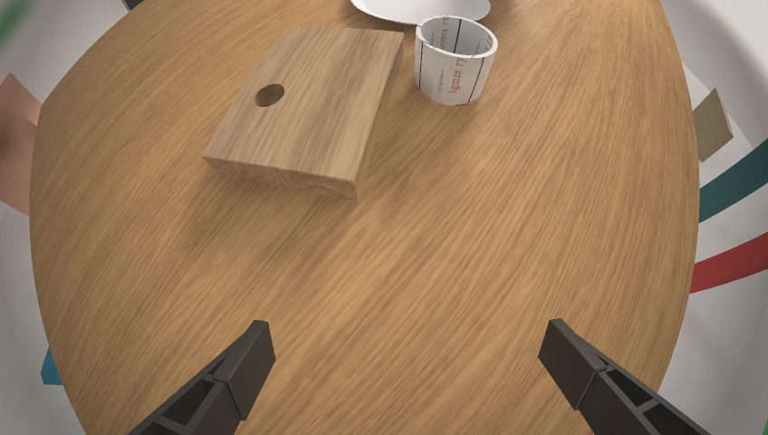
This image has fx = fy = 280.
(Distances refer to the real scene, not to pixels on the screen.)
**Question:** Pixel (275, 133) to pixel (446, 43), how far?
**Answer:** 0.135 meters

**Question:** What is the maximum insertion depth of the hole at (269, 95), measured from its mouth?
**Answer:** 0.010 meters

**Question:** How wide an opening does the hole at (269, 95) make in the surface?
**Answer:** 0.021 meters

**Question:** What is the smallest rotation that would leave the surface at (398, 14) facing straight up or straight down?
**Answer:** 0 degrees

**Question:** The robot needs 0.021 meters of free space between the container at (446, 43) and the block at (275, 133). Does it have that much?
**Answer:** no

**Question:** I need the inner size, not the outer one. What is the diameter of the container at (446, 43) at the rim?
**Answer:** 0.046 meters

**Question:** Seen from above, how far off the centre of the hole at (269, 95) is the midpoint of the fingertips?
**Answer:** 0.159 meters

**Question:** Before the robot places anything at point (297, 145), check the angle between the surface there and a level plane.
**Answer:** 0 degrees

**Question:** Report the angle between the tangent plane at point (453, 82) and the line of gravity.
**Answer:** 2 degrees

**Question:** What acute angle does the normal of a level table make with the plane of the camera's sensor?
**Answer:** 69 degrees

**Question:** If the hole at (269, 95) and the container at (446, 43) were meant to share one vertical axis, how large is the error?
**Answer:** 0.121 meters

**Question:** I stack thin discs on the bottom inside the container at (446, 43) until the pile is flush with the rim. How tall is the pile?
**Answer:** 0.039 meters

